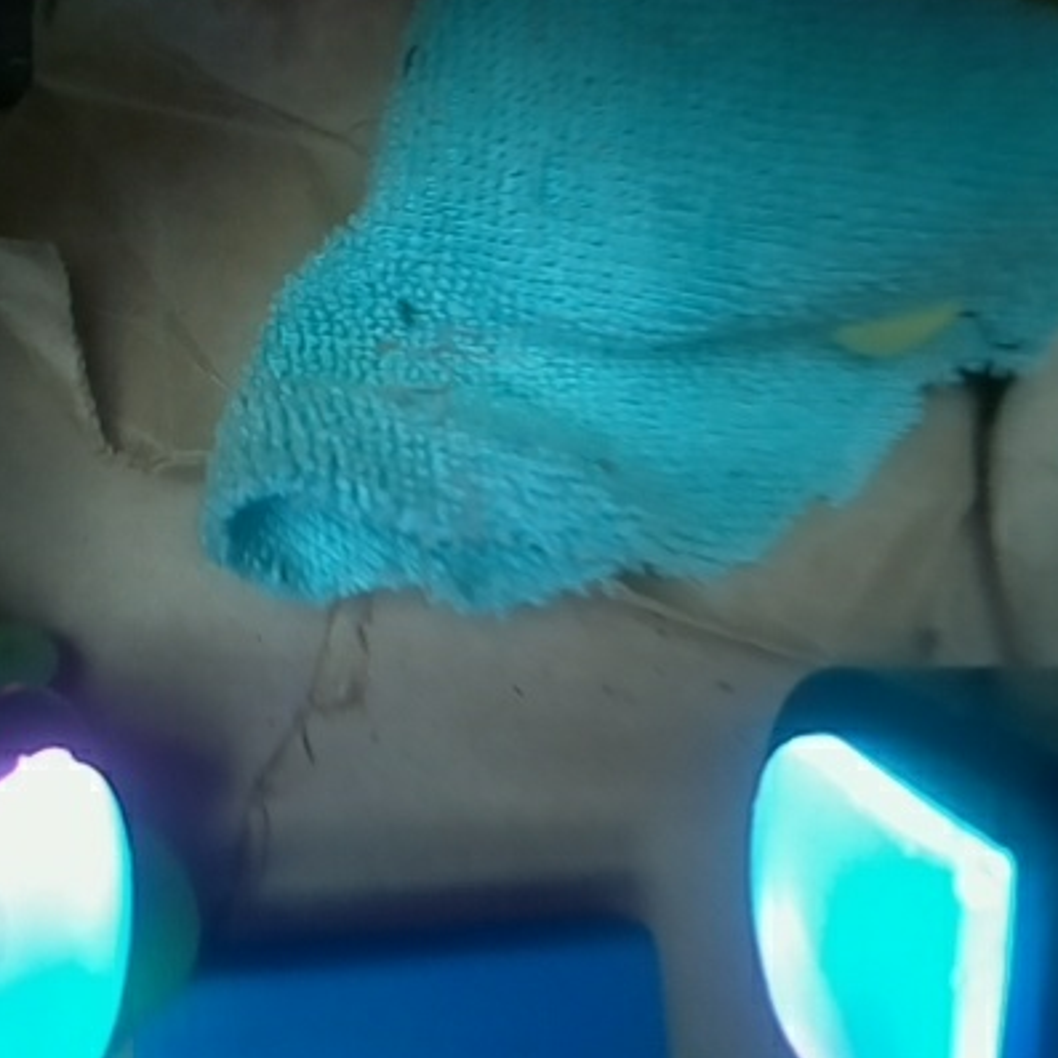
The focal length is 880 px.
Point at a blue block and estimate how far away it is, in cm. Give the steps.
Location: (414, 998)
Edges: (187, 992), (662, 992)
Size in the image = 662 - 187 = 475 px
Physical size ≈ 5.5 cm
Distance from the camera = focal length × physical size / size in the image = 880 × 5.5 / 475 = 10.2 cm
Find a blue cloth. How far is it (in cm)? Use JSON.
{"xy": [694, 257], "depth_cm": 10.9}
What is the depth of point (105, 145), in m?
0.127
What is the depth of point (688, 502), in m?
0.117
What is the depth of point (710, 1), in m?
0.100
